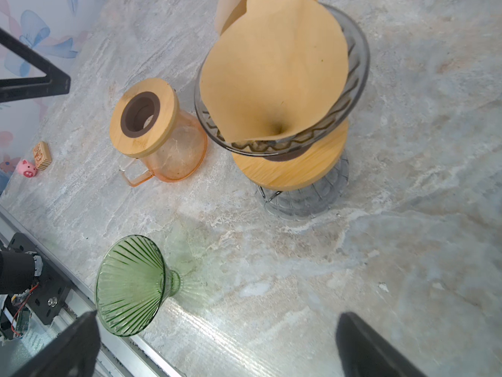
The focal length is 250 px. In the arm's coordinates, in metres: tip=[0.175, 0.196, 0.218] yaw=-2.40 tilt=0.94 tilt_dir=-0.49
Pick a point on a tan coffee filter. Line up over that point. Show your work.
Tan coffee filter: pixel (275, 70)
Spot straight below the gripper: (296, 304)
Gap right in the image ≈ 0.025 m (as if seen from straight overhead; perspective puts the point's pixel left of the landing spot)
Gap up in the image ≈ 0.161 m
Image right, in the arm's axes = (cos(yaw), sin(yaw)) = (cos(-2.40), sin(-2.40)) = (-0.737, -0.675)
Image up, in the arm's axes = (-sin(yaw), cos(yaw)) = (0.675, -0.737)
Move = gap right · image right + gap up · image up = 0.025 · (-0.737, -0.675) + 0.161 · (0.675, -0.737) = (0.090, -0.136) m
Target = tip + move = (0.175, 0.196) + (0.090, -0.136) = (0.265, 0.060) m
Length of the move = √(0.090² + (-0.136)²) = 0.163 m
Lined up before the move (within 0.02 m)? 0.163 ≥ 0.02, so no
